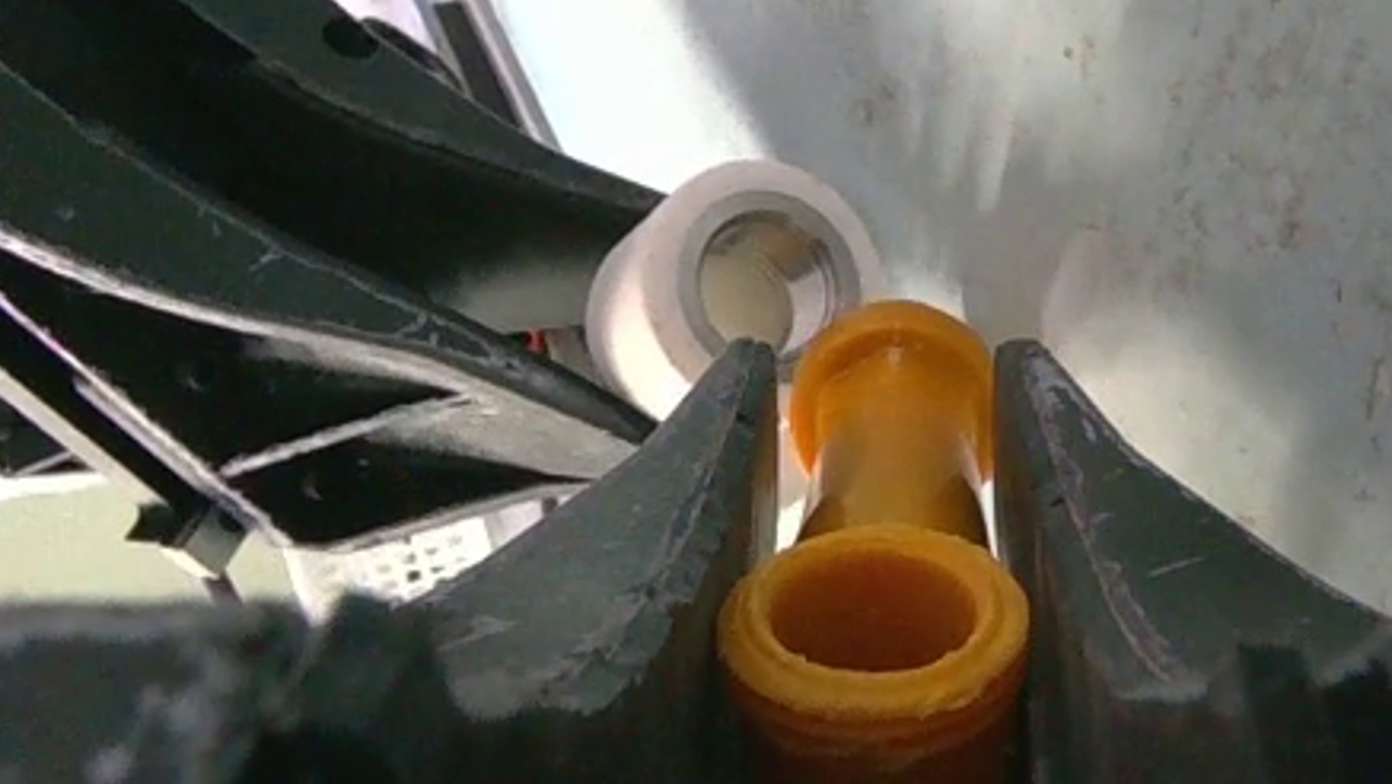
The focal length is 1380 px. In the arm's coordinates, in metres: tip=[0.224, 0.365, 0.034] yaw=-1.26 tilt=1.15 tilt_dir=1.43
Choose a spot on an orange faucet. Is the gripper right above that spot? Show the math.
Orange faucet: pixel (883, 623)
Going straight down, the gripper lands at: (886, 367)
Offset right in the picture ~ 0.040 m
Offset up in the picture ~ 0.006 m, ignoring height (the point only appears below the landing spot because of the viewpoint)
Picture right, in the arm's axes = (cos(yaw), sin(yaw)) = (cos(-1.26), sin(-1.26)) = (0.306, -0.952)
Picture up, in the arm's axes = (-sin(yaw), cos(yaw)) = (0.952, 0.306)
Move = offset right * picture right + offset up * picture up = 0.040 * (0.306, -0.952) + 0.006 * (0.952, 0.306) = (0.018, -0.036) m
Target = tip + move = (0.224, 0.365) + (0.018, -0.036) = (0.242, 0.329) m
Distance to move = sqrt(0.018**2 + (-0.036)**2) = 0.040 m
Lined up (within 0.02 m)? 0.040 >= 0.02, so no
